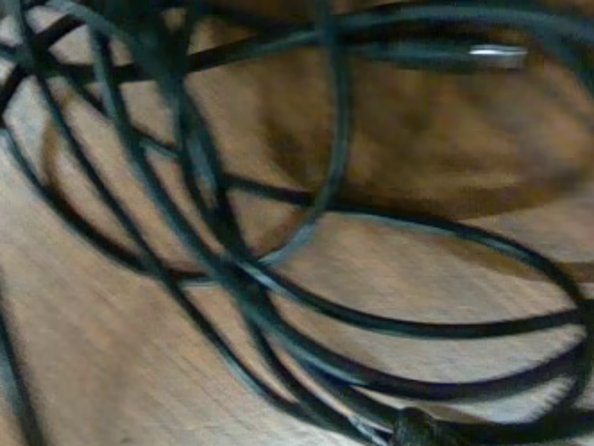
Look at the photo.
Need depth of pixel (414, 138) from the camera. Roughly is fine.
Roughly 134 millimetres.

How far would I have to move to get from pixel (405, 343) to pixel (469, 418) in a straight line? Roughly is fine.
Roughly 24 millimetres.

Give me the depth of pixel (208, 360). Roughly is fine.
Roughly 155 millimetres.

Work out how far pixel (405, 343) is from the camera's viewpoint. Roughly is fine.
Roughly 145 millimetres.

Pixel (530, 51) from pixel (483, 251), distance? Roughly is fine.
Roughly 43 millimetres.

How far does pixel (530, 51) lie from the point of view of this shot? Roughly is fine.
Roughly 127 millimetres.

